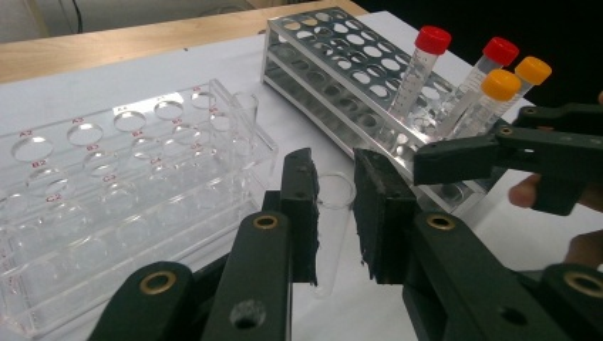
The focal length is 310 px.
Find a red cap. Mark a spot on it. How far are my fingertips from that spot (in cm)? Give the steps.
Where the fingertips would meet: pixel (328, 176), depth ≈ 11.2 cm
Red cap: pixel (434, 39), depth ≈ 19.9 cm
Forward = object depth - fingertip depth = 19.9 - 11.2 = 8.7 cm
Right of the fingertips ≈ 7.7 cm
Down from the fingertips ≈ -8.8 cm
Distance = sqrt(forward^2 + right^2 + down^2) = sqrt(8.7^2 + 7.7^2 + (-8.8)^2) = 14.6 cm
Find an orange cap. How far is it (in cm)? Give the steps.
Location: (501, 84)
Opposite edges: (488, 74), (512, 94)
Size in pixels = sqrt((512 - 488)^2 + (94 - 74)^2) = 31 px
True size ≈ 2.0 cm
Distance = focal length * true size / size in pixels = 310 * 2.0 / 31 = 20.0 cm
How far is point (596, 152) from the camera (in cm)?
13.2
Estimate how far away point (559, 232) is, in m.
0.301
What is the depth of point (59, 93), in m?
0.279
